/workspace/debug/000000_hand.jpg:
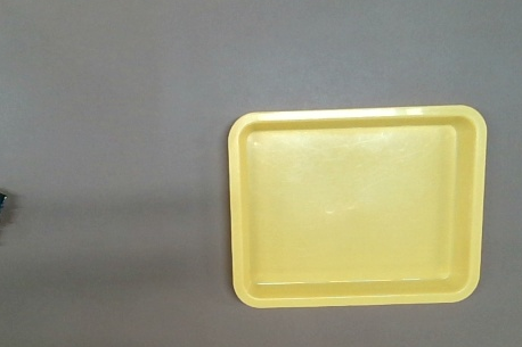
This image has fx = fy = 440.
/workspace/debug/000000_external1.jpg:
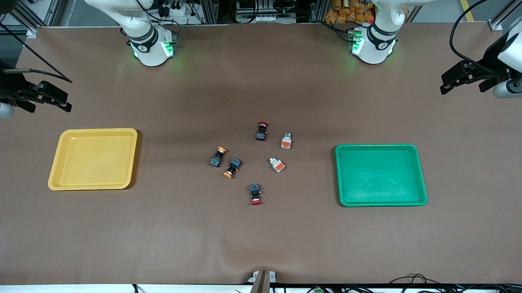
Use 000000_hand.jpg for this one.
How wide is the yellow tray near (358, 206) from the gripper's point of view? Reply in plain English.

Just about 33.4cm.

